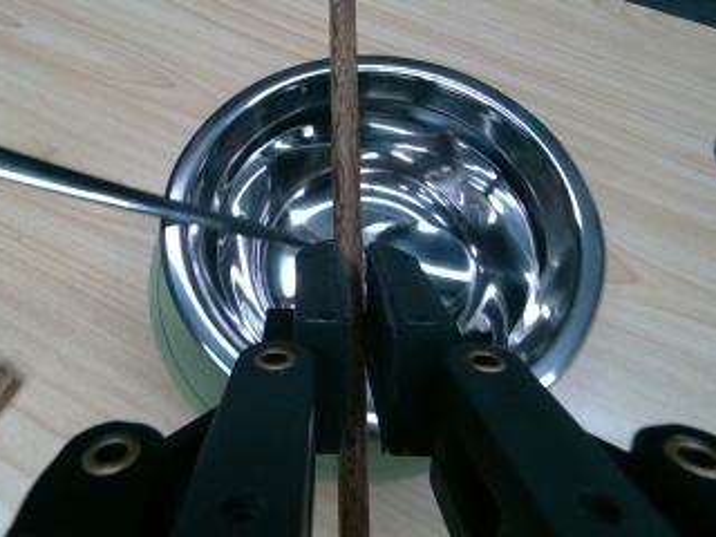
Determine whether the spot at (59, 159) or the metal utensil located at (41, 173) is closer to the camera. metal utensil located at (41, 173)
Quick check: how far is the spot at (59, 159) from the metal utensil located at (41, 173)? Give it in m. 0.107
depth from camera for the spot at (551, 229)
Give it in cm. 17.0
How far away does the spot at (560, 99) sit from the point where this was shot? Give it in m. 0.256
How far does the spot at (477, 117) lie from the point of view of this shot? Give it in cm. 18.4
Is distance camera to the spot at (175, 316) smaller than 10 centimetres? no
